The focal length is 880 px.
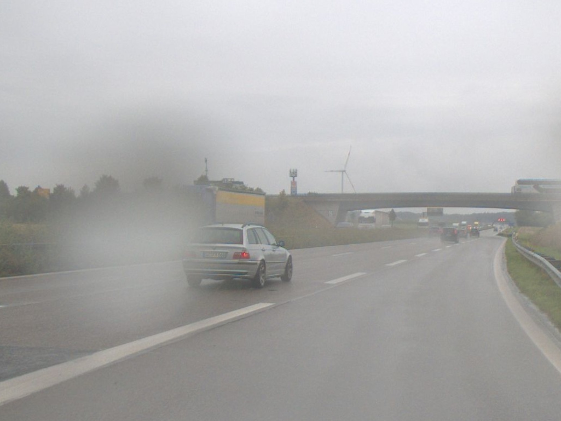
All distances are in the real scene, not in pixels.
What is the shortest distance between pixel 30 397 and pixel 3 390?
458 mm

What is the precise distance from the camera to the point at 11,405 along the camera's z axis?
7.13 meters

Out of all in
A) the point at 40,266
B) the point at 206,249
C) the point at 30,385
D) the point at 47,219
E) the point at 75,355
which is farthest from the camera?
the point at 47,219

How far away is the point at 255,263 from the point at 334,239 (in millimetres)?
46397

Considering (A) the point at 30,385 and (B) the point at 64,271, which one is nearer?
(A) the point at 30,385

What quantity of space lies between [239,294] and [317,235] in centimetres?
4261

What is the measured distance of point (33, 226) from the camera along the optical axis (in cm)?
2735

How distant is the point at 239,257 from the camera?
18.7 metres

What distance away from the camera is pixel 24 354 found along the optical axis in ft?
32.1

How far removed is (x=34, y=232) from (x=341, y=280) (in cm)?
986

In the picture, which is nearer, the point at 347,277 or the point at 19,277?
the point at 19,277

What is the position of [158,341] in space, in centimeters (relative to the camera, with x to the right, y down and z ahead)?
(-148, 152, 1094)

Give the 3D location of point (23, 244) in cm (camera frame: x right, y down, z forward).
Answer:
(-676, 87, 2403)

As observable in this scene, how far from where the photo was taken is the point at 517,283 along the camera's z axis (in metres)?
24.2

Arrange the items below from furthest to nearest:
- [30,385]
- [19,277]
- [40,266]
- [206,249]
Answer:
[40,266] > [19,277] > [206,249] > [30,385]

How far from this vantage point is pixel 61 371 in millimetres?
8787

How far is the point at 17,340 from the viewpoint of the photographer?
11.0m

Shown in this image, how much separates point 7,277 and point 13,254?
877 millimetres

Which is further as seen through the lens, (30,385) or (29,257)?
(29,257)

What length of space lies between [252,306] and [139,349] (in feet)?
17.8

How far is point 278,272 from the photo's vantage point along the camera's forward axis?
21.8 metres

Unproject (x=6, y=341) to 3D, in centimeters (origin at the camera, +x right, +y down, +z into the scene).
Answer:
(-326, 150, 1086)

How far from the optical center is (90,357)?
9.54m
